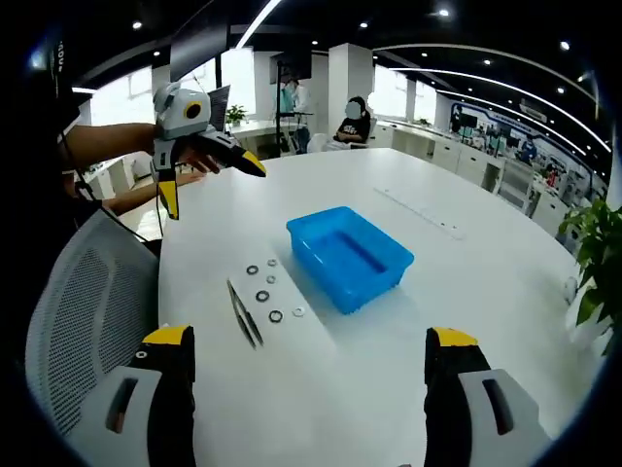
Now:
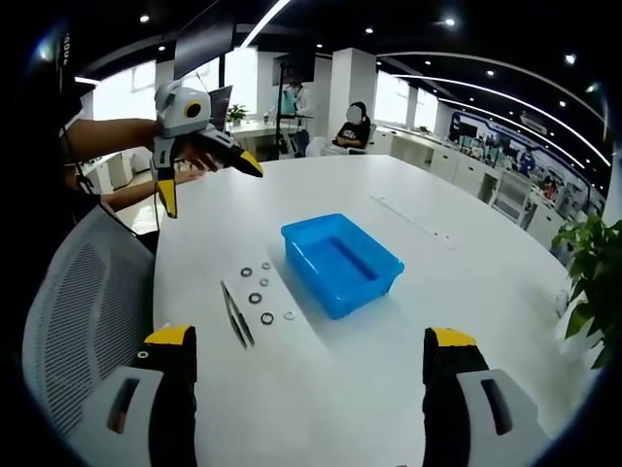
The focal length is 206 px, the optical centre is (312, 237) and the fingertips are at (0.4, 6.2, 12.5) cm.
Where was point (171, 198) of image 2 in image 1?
[173, 200]
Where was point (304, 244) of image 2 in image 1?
[311, 239]
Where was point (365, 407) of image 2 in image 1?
[377, 403]
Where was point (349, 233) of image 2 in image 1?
[356, 225]
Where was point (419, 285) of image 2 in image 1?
[429, 276]
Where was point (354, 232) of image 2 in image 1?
[361, 224]
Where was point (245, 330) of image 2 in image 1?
[253, 329]
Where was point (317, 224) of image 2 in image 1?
[323, 218]
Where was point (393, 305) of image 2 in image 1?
[403, 297]
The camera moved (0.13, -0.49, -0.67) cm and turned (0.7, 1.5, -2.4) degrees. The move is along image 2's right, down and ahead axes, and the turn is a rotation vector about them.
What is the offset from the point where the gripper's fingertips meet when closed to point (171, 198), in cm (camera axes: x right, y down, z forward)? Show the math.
Same point in image 1: (173, 200)
Lens distortion: too large to triangulate
Depth ≈ 20.8 cm
Right of the camera ≈ -17.4 cm
Down from the camera ≈ -4.8 cm
From the fingertips = (right, down, depth) − fingertips = (-17.4, -4.8, 20.8) − (0.4, 6.2, 12.5) = (-17.8, -11.0, 8.3) cm
If I closed now, would that point be between the fingertips? no
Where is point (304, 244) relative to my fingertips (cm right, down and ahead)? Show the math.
Same point in image 1: (311, 239)
Lens distortion: small
Corrected for the turn = (311, 239) rotated by (-0.7, -1.5, 2.4) degrees = (305, 241)
Disparity in y = 241 − 244 = -3 px, too small to triangulate
Depth ≈ 36.9 cm
Right of the camera = (x − centre x) × depth / focal length = (304 − 312) × 36.9 / 206 = -1.4 cm
Down from the camera = (y − centre y) × depth / focal length = (244 − 237) × 36.9 / 206 = 1.3 cm
From the fingertips = (right, down, depth) − fingertips = (-1.4, 1.3, 36.9) − (0.4, 6.2, 12.5) = (-1.8, -4.9, 24.4) cm
If I closed now, would that point be between the fingertips? no
